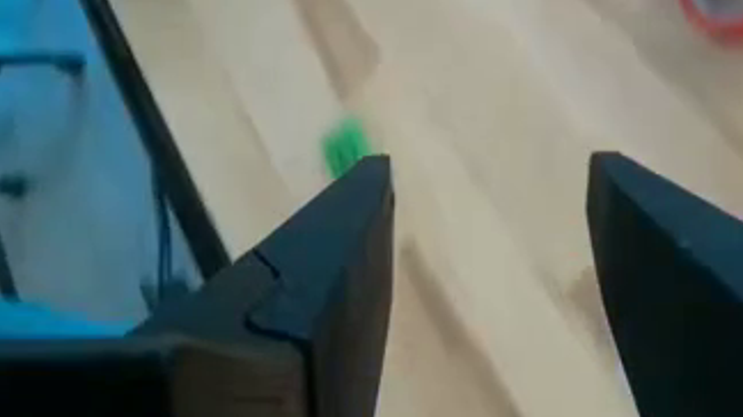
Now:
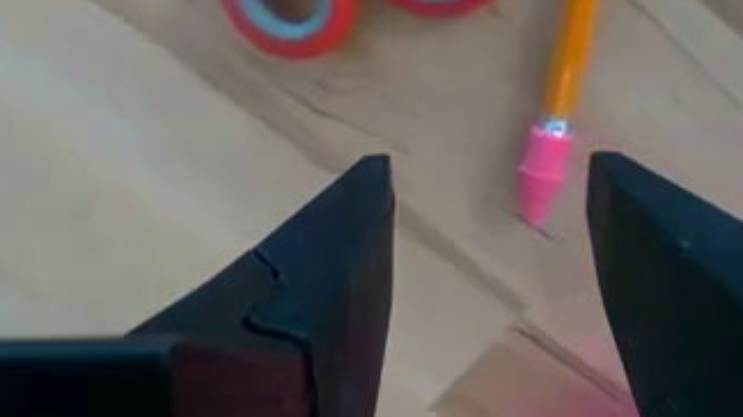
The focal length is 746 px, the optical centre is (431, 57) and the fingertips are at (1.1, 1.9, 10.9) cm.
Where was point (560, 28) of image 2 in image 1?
out of view
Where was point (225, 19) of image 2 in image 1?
[679, 10]
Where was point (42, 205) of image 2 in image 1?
[522, 141]
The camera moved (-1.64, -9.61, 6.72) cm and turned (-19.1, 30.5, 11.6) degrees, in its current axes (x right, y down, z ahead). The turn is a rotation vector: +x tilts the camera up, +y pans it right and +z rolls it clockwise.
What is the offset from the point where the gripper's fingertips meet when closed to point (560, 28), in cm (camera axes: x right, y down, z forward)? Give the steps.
Match in image 1: out of view, so can't triangulate
Estimated depth: about 17.9 cm
Right of the camera = (x - centre x) * depth / focal length = (560 - 431) * 17.9 / 746 = 3.1 cm
Down from the camera = (y - centre y) * depth / focal length = (28 - 57) * 17.9 / 746 = -0.7 cm
From the fingertips = (right, down, depth) - fingertips = (3.1, -0.7, 17.9) - (1.1, 1.9, 10.9) = (2.0, -2.6, 7.0) cm
Is that point where the fingertips would close? no
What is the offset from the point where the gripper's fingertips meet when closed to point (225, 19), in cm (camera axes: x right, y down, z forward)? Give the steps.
Match in image 1: (679, 10)
Lens distortion: small
Without the rotation = (679, 10) rotated by (19.1, -30.5, -11.6) degrees = (230, -266)
Parallax in y = -266 - 19 = -285 px
Pixels from centre = -266 - 57 = -323 px
Depth = (focal length * move down - pixels from centre * move ahead) / parallax = (746 * (-9.61) - (-323) * 6.72) / (-285) = (-7169.06 - (-2170.56)) / (-285) = -4998.5 / (-285) = 17.5 cm
Right of the camera = (x - centre x) * depth / focal length = (225 - 431) * 17.5 / 746 = -4.8 cm
Down from the camera = (y - centre y) * depth / focal length = (19 - 57) * 17.5 / 746 = -0.9 cm
From the fingertips = (right, down, depth) - fingertips = (-4.8, -0.9, 17.5) - (1.1, 1.9, 10.9) = (-5.9, -2.8, 6.6) cm
Is that point where the fingertips would close? no
